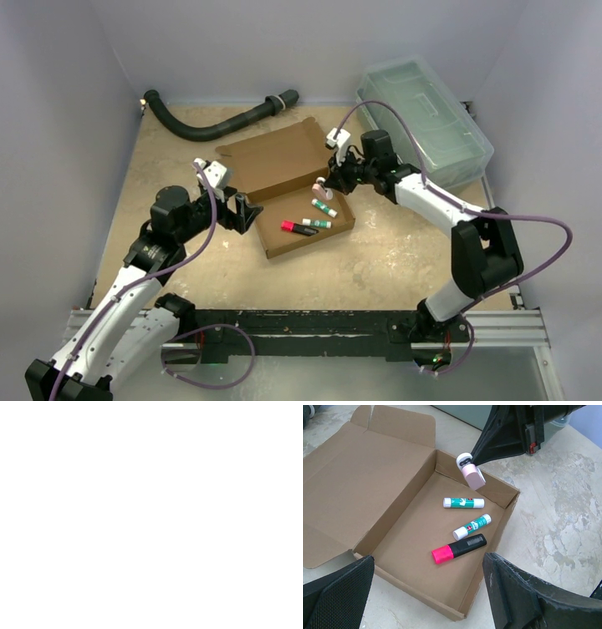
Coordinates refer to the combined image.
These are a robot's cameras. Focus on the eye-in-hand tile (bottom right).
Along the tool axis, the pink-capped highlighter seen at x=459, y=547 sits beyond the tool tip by 0.135 m.
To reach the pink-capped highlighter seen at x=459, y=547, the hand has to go right.
